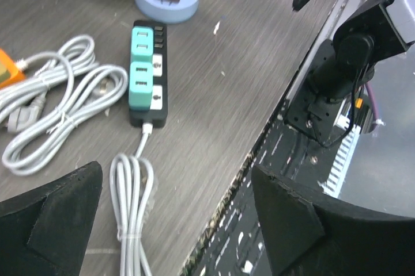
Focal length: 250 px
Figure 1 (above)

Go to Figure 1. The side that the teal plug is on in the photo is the left.
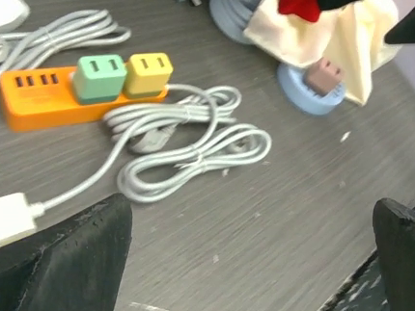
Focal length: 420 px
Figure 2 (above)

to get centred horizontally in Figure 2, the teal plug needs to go right.
